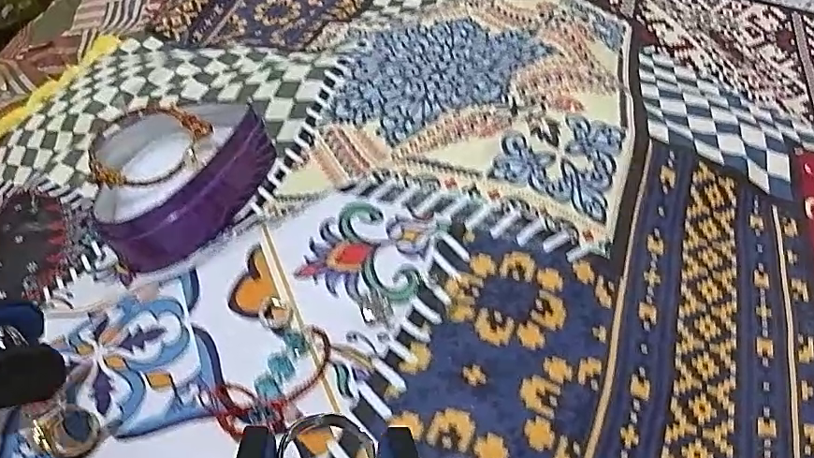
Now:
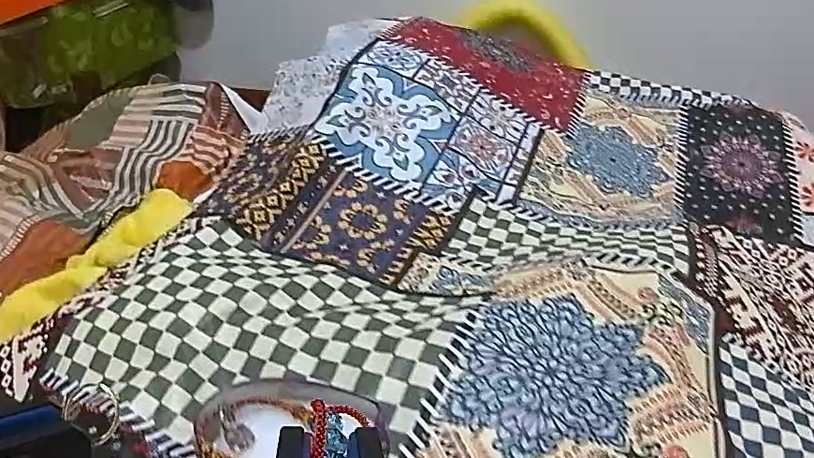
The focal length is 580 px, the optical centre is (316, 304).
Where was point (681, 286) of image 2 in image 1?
[589, 5]
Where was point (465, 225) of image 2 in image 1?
[379, 0]
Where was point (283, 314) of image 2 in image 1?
[187, 79]
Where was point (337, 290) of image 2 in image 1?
[243, 57]
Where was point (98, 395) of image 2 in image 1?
[26, 183]
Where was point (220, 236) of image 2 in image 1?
[142, 44]
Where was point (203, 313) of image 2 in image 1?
[115, 92]
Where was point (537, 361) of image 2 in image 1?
[425, 64]
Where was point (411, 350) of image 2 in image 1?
[298, 73]
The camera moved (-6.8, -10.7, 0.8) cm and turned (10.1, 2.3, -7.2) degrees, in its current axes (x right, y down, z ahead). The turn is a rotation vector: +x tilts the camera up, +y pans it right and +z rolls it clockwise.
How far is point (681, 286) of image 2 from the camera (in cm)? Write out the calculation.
Same point in image 1: (589, 5)
Lens distortion: too large to triangulate
Depth by eye: about 35.7 cm
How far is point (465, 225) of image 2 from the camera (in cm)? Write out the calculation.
Same point in image 1: (379, 0)
Lens distortion: too large to triangulate
Depth by eye: about 50.1 cm
